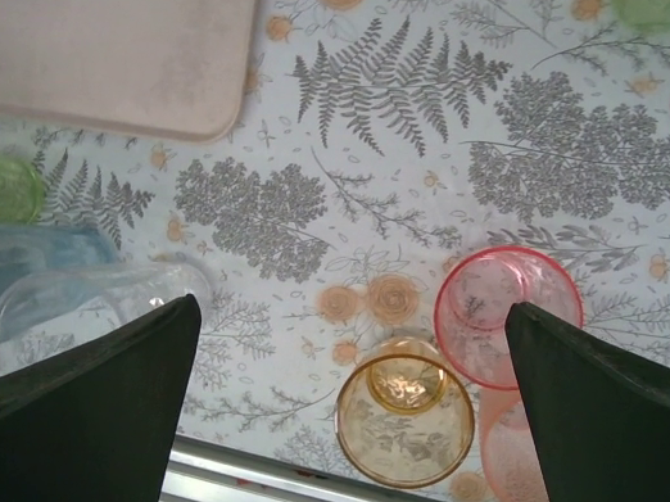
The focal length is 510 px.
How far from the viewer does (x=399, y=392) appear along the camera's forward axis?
387 millimetres

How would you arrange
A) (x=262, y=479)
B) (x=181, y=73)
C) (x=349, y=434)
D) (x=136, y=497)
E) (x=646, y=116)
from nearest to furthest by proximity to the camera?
1. (x=136, y=497)
2. (x=349, y=434)
3. (x=646, y=116)
4. (x=181, y=73)
5. (x=262, y=479)

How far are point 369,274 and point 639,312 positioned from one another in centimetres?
19.9

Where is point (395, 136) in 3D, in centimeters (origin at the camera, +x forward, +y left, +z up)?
(37.1, -4.5, 8.4)

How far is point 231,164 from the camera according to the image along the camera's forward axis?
0.393 meters

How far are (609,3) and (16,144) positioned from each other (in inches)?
18.38

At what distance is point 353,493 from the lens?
406 millimetres

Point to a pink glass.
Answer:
[481, 302]

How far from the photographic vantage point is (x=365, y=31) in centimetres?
36.7

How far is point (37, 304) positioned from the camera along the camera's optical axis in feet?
0.977

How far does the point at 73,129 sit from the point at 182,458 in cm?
28.4

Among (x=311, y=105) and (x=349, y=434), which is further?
(x=311, y=105)

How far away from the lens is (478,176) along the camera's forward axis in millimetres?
364

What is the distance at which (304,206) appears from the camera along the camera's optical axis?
0.387 meters

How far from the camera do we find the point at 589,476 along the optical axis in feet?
0.313

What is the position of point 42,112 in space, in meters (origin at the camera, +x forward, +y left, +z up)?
(0.410, 0.233, 0.111)

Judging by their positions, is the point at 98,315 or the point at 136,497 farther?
the point at 98,315

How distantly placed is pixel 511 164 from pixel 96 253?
1.073 feet
